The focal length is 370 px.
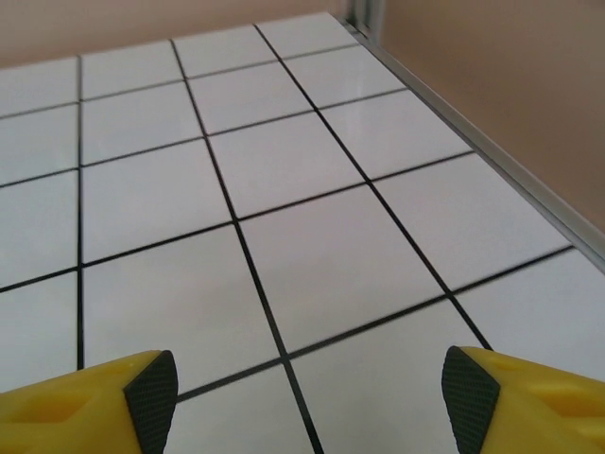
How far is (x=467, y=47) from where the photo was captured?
1.105ft

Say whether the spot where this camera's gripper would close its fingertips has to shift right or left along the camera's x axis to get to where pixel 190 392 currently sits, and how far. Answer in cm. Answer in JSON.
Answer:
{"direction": "left", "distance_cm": 5.7}

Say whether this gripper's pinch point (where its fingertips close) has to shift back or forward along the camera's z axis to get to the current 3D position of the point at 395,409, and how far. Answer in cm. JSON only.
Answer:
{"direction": "forward", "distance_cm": 8.3}

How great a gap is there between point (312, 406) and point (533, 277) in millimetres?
151

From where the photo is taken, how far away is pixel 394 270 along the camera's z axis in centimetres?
22.6

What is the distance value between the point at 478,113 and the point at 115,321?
33.2cm

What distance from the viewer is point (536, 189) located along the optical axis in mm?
265

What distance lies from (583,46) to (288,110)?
0.720ft

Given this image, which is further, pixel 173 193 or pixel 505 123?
pixel 505 123

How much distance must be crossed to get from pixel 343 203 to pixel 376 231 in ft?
0.105

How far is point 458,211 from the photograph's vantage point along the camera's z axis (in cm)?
25.6

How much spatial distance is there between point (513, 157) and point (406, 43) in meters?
0.197

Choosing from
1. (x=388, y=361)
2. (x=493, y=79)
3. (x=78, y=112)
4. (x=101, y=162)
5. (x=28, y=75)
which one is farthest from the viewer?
(x=28, y=75)

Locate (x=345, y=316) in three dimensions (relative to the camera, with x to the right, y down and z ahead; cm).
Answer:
(2.4, 4.7, 20.7)

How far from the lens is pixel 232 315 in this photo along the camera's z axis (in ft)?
0.684

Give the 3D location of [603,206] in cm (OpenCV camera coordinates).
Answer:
(20.1, -1.6, 24.6)

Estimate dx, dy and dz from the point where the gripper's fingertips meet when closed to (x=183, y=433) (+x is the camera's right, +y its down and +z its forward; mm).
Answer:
(-57, 59, 78)

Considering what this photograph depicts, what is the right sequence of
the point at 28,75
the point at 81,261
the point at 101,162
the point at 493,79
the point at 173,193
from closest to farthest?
the point at 81,261 → the point at 173,193 → the point at 101,162 → the point at 493,79 → the point at 28,75

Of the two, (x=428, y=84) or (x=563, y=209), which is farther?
(x=428, y=84)

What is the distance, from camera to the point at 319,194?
0.268 metres

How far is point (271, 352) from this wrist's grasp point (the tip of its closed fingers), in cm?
10.7

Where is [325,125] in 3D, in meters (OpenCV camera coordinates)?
(0.020, -0.091, 0.321)

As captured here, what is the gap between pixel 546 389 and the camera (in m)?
0.069

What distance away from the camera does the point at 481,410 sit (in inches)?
2.94

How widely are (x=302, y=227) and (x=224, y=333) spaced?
8.5 centimetres

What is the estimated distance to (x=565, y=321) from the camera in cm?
20.3

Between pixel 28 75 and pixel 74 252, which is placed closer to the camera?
pixel 74 252
